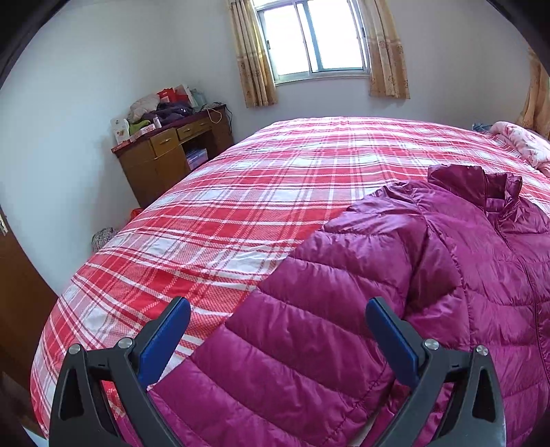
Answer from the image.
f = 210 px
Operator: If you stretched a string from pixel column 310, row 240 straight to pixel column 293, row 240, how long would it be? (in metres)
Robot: Estimated: 0.06 metres.
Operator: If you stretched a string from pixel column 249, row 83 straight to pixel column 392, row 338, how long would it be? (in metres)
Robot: Estimated: 2.27 metres.
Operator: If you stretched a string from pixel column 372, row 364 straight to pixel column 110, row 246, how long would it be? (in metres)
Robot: Estimated: 0.51 metres.
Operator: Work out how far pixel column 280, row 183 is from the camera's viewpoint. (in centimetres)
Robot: I'd estimate 42 centimetres.
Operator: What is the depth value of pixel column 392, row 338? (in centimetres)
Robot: Maybe 7 centimetres.
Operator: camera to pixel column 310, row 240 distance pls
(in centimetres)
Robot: Somewhere near 22 centimetres.
